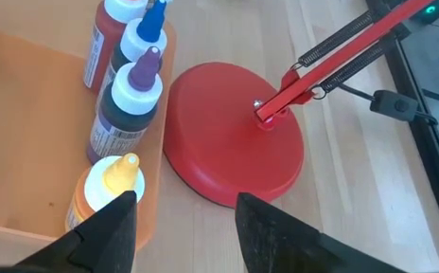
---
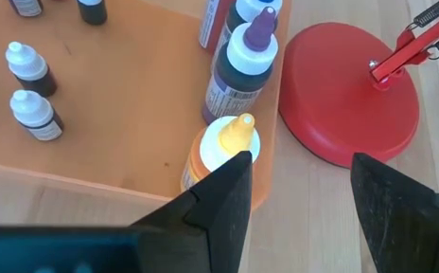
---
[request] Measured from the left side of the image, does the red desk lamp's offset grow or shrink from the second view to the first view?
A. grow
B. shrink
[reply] B
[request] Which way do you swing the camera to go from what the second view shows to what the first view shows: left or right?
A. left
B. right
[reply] B
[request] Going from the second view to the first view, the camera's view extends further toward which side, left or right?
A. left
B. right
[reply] B
